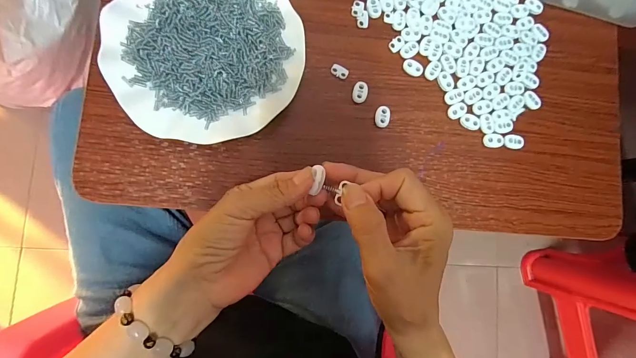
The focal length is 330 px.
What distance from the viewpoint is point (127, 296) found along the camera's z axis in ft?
0.761

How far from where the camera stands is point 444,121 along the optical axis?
36.2cm

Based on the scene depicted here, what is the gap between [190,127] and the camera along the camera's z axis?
30.8 centimetres

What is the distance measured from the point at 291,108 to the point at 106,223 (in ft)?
0.859

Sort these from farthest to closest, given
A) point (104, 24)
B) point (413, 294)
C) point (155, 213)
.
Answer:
1. point (155, 213)
2. point (104, 24)
3. point (413, 294)

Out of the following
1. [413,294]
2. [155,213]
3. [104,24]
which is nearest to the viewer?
[413,294]

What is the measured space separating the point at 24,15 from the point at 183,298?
615 millimetres

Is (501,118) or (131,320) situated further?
(501,118)

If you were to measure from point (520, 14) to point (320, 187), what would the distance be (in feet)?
1.100

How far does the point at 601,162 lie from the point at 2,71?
853mm

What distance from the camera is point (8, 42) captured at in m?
0.524

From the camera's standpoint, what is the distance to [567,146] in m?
0.371

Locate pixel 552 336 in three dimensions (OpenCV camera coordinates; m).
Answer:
(0.625, 0.421, 0.877)

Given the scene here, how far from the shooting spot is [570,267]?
82.5 centimetres

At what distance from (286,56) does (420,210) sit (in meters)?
0.205

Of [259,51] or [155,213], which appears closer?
[259,51]

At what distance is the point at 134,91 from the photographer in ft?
1.009

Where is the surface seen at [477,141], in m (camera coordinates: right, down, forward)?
(0.176, -0.042, 0.363)

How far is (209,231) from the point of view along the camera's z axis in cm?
22.4

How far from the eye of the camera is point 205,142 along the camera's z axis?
0.304 meters

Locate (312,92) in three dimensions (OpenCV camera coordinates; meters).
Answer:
(-0.006, -0.092, 0.348)

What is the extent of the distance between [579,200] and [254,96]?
373mm

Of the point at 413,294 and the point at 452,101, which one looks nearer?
the point at 413,294
